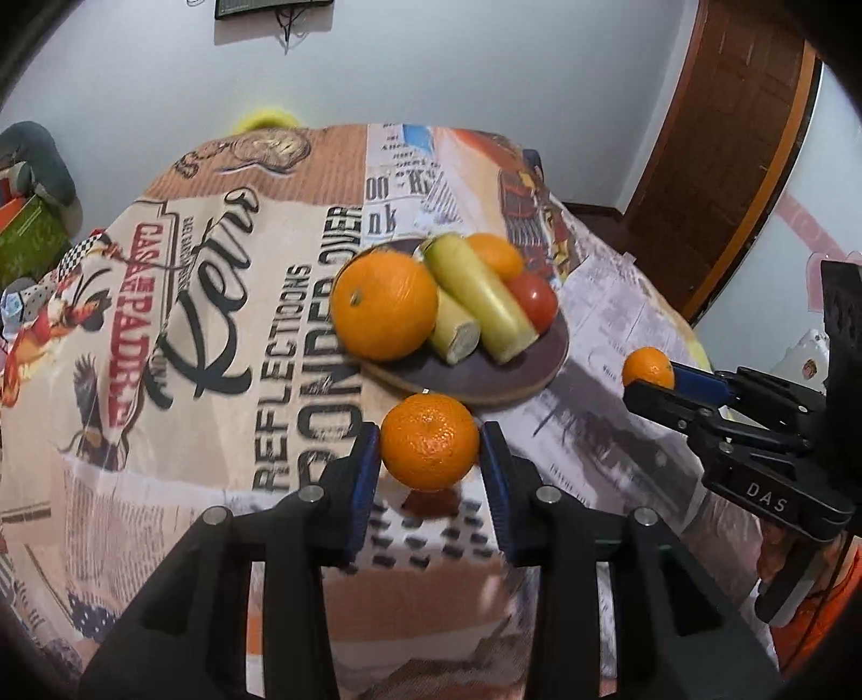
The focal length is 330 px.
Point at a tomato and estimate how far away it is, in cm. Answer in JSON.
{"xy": [534, 295], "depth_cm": 24.3}
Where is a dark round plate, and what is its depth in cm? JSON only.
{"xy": [477, 380], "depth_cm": 22.2}
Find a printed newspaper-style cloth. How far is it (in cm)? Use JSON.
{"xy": [183, 375], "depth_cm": 18.8}
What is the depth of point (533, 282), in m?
0.250
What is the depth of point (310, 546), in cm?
6.0
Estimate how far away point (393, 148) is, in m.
0.455
